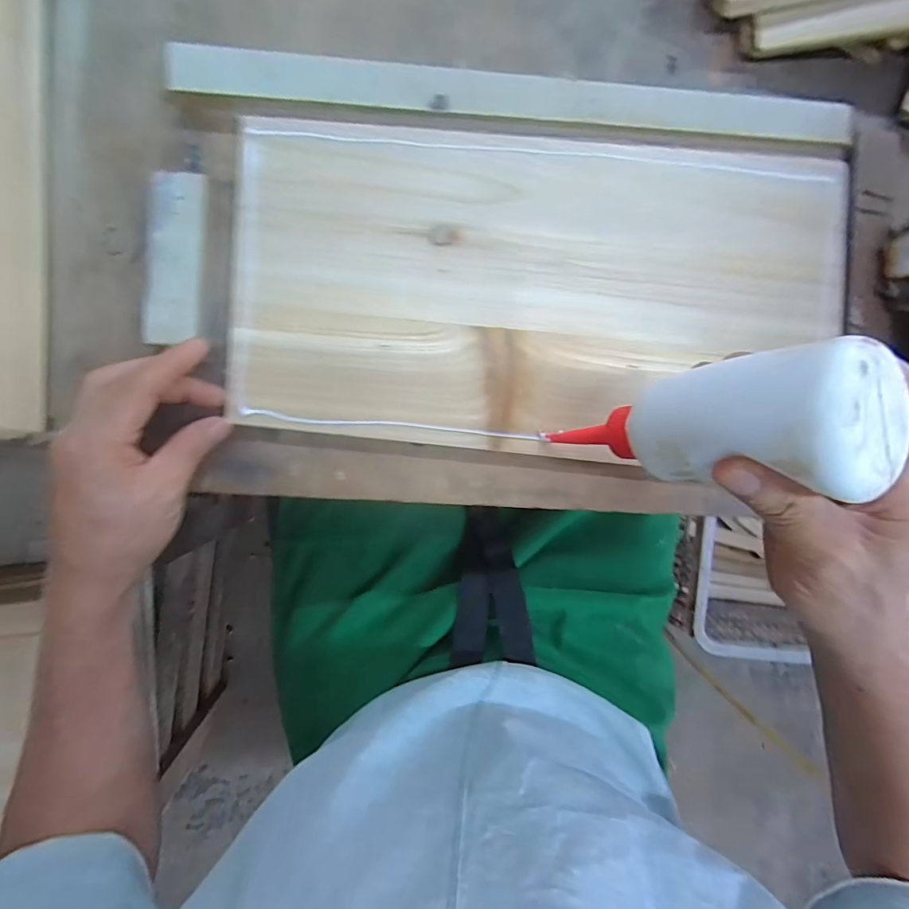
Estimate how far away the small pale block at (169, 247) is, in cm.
28.8
